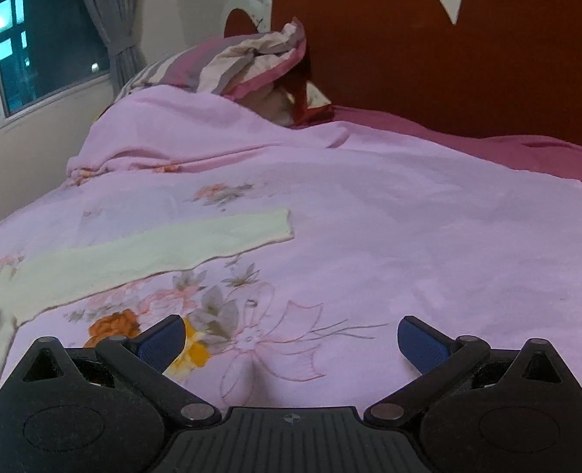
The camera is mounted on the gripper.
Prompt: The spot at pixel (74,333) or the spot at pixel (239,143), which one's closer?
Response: spot at pixel (74,333)

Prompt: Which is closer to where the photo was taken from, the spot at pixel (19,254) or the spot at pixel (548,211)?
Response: spot at pixel (548,211)

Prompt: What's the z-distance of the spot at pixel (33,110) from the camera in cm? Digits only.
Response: 130.5

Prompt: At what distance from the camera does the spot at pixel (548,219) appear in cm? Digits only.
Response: 27.9

